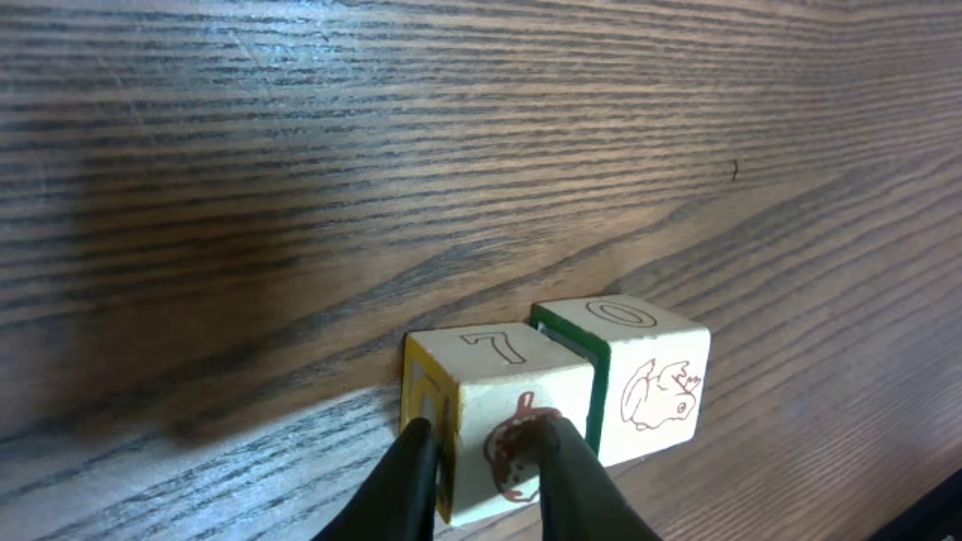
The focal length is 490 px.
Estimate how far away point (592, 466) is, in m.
0.073
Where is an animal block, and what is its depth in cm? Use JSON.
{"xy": [492, 377], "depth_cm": 8.9}
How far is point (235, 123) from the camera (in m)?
0.086
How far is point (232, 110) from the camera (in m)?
0.085
